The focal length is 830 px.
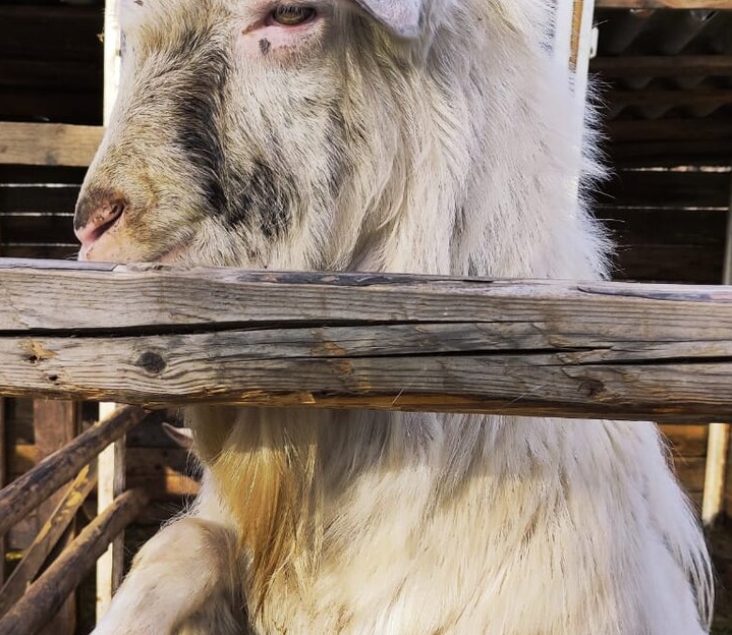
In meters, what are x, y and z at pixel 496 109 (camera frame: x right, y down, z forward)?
(0.25, -0.39, 1.62)

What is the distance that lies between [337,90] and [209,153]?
257 mm

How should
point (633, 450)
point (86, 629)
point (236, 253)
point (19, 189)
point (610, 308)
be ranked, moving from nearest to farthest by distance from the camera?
point (610, 308)
point (236, 253)
point (633, 450)
point (86, 629)
point (19, 189)

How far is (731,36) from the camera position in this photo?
368cm

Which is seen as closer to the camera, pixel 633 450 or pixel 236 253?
pixel 236 253

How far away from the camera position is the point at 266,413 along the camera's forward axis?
1538 mm

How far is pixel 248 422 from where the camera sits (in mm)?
1569

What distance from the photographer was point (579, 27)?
11.0ft

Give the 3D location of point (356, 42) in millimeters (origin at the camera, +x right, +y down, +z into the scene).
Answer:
(-17, -491, 1537)

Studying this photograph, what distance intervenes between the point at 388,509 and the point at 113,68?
102 inches

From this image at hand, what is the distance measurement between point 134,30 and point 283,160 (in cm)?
45

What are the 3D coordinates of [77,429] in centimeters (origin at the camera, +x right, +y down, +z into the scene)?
(-149, 58, 425)

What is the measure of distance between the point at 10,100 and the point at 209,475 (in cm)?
434

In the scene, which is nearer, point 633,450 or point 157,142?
point 157,142

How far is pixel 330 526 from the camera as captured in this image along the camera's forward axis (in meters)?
1.57

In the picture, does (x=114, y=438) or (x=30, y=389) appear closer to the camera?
(x=30, y=389)

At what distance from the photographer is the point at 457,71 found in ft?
5.22

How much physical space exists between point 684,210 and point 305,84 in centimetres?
559

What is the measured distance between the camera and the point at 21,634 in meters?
2.52

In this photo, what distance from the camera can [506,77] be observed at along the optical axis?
1.65 meters

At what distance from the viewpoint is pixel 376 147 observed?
1508 millimetres

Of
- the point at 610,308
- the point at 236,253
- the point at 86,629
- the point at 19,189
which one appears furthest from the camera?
the point at 19,189

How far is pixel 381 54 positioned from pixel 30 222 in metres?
4.80
